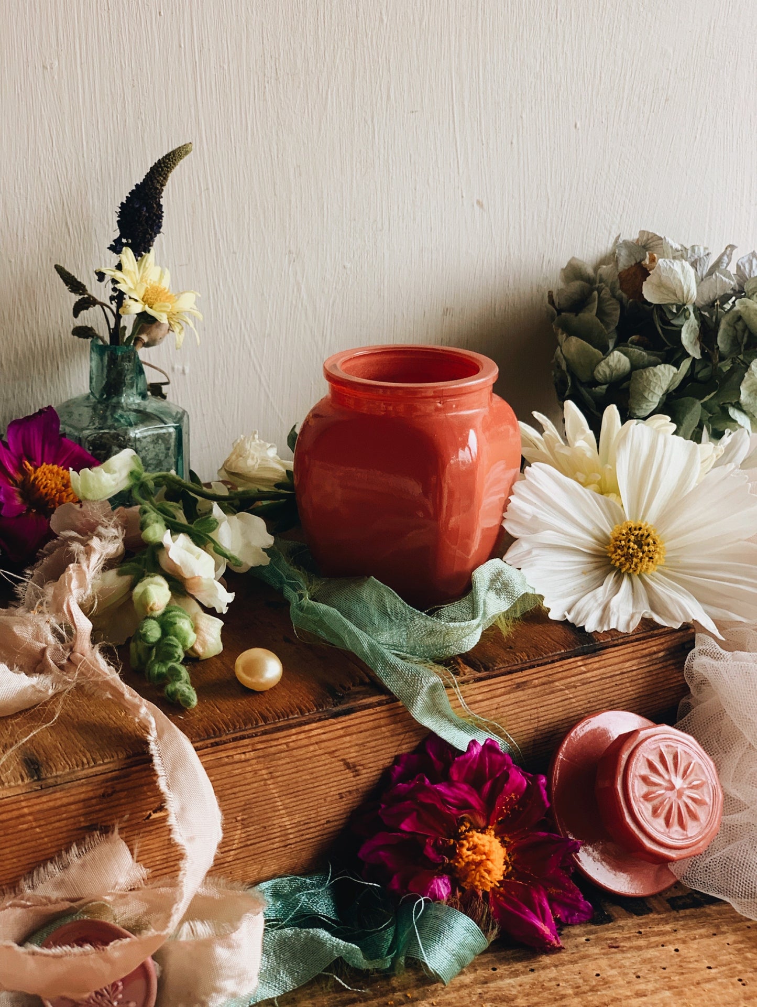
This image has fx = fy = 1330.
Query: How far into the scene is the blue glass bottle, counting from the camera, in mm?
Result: Approx. 598 millimeters.
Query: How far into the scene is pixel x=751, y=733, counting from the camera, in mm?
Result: Approx. 549 millimeters.
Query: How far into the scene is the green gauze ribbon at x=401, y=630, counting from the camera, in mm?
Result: Approx. 528 millimeters.
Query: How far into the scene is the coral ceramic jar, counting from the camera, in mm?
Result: Approx. 527 millimeters.
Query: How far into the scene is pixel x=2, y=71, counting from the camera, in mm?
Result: Approx. 569 millimeters.
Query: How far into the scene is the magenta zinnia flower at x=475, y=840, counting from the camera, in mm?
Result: Approx. 504 millimeters.
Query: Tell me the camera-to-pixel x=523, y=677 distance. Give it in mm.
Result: Approx. 536 millimeters.
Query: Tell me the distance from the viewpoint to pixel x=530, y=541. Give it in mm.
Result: Approx. 553 millimeters.
